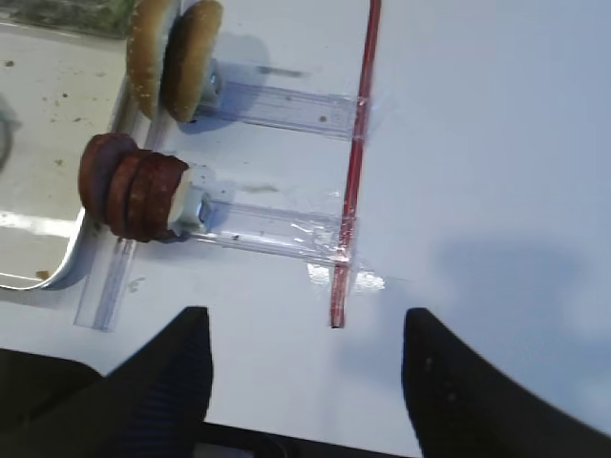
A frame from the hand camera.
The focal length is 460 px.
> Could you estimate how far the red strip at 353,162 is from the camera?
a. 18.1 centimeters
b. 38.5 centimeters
b. 38.5 centimeters
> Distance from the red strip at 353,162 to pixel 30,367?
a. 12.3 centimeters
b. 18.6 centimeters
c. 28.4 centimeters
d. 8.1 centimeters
c. 28.4 centimeters
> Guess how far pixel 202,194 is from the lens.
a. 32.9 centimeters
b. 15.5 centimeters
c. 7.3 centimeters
a. 32.9 centimeters
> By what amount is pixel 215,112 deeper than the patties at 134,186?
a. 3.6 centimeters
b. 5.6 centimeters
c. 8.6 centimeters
c. 8.6 centimeters
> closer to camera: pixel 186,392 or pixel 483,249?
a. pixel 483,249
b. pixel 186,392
b. pixel 186,392
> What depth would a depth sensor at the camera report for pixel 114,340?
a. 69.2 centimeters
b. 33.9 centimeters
b. 33.9 centimeters
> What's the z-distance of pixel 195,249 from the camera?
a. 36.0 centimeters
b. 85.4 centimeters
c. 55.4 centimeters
a. 36.0 centimeters
